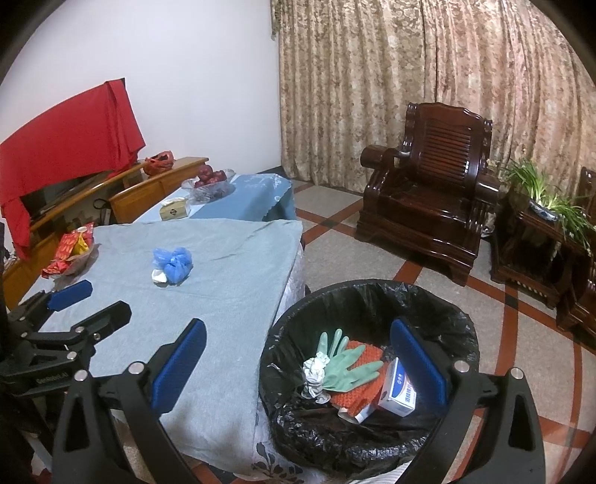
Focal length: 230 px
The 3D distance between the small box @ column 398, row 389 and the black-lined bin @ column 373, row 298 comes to 19 cm.
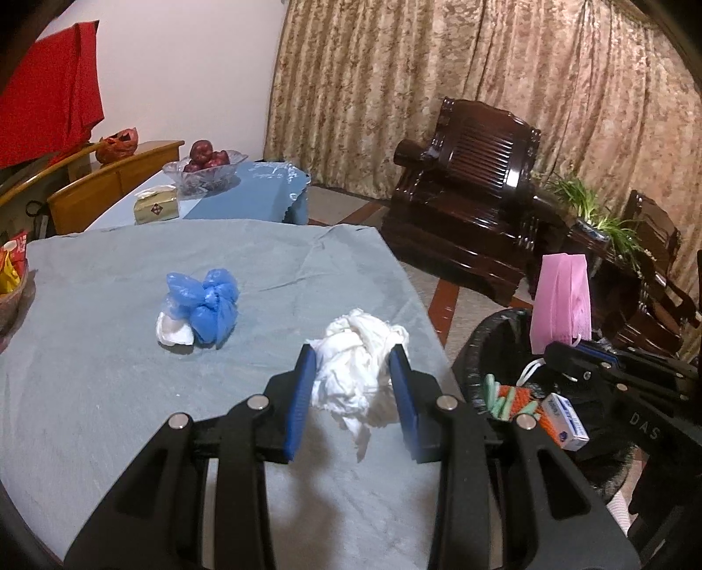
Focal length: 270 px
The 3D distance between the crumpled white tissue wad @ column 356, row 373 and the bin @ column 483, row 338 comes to 28 cm.
